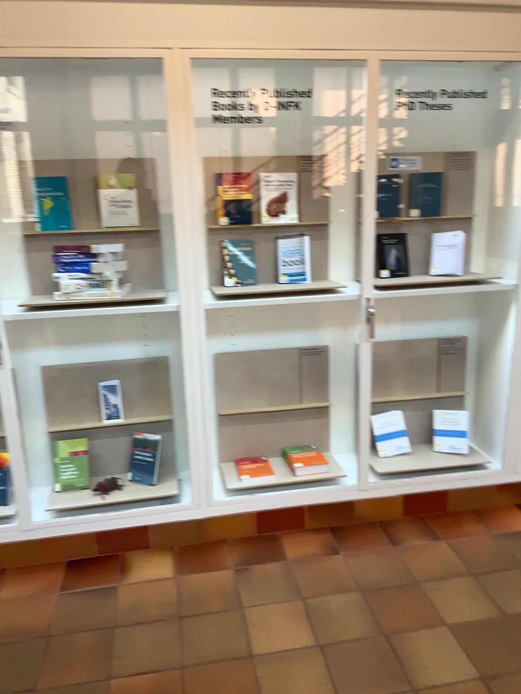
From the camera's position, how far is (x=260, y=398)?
3.03 m

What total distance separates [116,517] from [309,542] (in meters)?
0.91

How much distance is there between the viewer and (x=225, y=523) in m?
2.77

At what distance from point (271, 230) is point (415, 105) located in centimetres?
93

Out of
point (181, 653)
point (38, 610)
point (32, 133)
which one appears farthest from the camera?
point (32, 133)

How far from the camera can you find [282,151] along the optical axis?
2768mm

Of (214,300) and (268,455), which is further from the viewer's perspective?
(268,455)

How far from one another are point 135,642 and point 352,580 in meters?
0.91

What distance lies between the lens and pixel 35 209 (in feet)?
8.50

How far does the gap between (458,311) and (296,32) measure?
5.48 ft

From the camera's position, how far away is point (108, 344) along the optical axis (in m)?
2.84

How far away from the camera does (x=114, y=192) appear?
8.58 feet

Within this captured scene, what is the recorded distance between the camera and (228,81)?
2654 millimetres

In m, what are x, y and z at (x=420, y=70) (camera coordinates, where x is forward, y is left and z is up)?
(2.80, -0.78, 1.30)

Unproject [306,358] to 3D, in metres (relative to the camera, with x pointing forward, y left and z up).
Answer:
(3.03, -0.25, -0.10)

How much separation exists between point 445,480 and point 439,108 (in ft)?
6.11

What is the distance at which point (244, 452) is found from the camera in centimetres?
307

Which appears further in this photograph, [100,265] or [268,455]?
[268,455]

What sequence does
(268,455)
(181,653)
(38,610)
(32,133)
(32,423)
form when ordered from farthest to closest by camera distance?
(268,455) → (32,423) → (32,133) → (38,610) → (181,653)

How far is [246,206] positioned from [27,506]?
5.68 feet

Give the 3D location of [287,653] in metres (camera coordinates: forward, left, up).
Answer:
(2.06, -0.10, -1.12)

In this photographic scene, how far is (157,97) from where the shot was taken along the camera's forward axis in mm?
2594

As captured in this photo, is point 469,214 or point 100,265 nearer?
point 100,265
